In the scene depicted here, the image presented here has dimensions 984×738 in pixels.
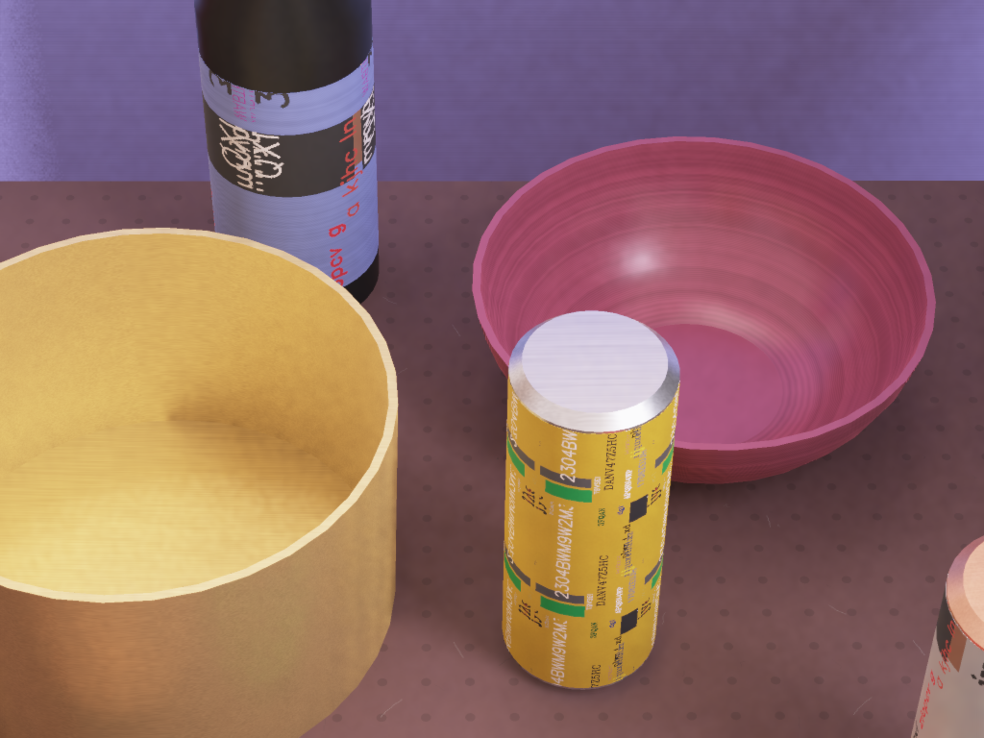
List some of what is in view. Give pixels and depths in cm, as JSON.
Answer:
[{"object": "can", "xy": [586, 496], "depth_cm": 72.8}]

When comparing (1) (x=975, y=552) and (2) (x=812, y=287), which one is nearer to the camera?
(1) (x=975, y=552)

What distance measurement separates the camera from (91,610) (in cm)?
70.7

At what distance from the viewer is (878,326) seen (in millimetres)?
889

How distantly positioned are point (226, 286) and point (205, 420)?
7.0cm

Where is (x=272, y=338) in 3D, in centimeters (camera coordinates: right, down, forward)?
(-7.9, -1.1, 84.4)

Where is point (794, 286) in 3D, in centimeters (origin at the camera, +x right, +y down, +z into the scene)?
(11.8, -3.2, 92.2)

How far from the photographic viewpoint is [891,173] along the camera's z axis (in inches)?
49.87

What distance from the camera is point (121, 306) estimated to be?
2.765ft

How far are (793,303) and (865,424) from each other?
10.5 centimetres

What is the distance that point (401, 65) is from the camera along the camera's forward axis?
1.211m

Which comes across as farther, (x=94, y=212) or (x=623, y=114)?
(x=623, y=114)

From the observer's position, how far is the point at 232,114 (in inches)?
33.90

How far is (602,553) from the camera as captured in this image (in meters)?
0.747

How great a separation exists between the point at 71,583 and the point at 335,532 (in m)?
0.140

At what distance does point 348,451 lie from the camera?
0.849 meters

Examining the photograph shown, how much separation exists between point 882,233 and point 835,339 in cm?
4.4

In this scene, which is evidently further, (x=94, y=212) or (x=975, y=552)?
(x=94, y=212)
